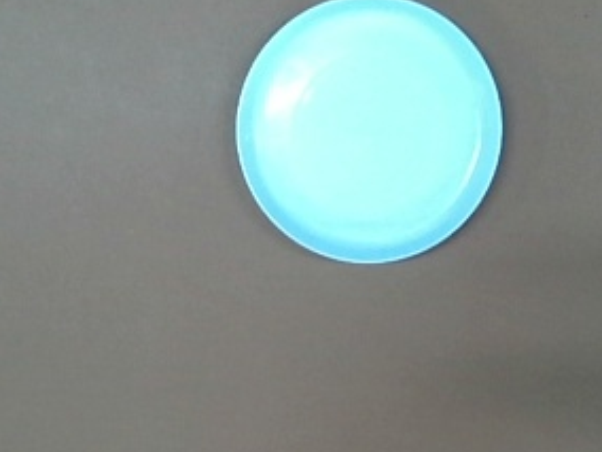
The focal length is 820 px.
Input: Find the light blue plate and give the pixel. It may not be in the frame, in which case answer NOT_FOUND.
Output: column 369, row 130
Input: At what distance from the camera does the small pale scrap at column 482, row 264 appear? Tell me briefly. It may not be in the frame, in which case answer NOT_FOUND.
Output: NOT_FOUND
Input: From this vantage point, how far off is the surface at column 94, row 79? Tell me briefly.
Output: The depth is 612mm.
